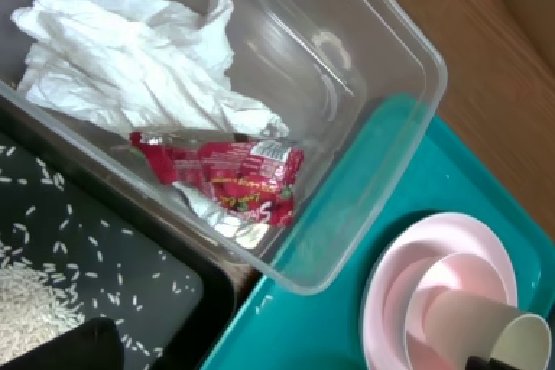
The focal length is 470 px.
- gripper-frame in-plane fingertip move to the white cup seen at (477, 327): 10 cm to the right and 19 cm down.
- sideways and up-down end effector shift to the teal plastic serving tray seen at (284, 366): 5 cm to the left and 22 cm down.
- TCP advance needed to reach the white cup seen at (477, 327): 21 cm.
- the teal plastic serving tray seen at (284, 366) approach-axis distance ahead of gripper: 19 cm.
